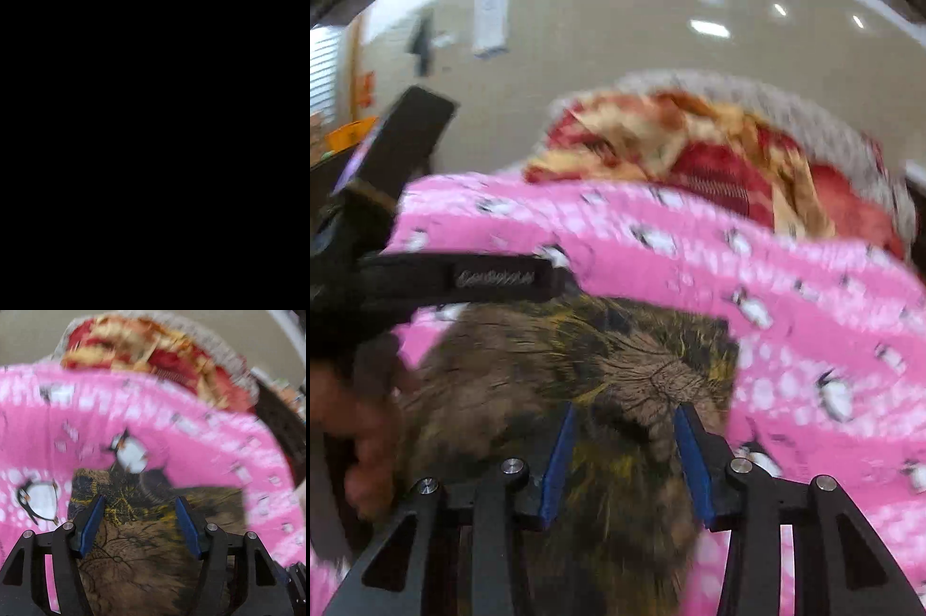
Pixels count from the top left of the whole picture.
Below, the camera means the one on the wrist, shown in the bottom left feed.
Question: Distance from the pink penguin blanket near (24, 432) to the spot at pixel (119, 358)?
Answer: 28.9 cm.

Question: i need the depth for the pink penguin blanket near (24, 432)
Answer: 10.3 cm.

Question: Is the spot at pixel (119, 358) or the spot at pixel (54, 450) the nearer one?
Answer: The spot at pixel (54, 450).

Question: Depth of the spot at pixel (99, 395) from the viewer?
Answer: 16.2 cm.

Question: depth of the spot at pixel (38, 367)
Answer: 17.0 cm.

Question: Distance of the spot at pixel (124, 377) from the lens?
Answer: 22.9 cm.

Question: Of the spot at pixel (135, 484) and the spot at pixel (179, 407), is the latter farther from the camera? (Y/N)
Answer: Y.

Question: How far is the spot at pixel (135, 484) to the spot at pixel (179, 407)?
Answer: 17.7 cm.

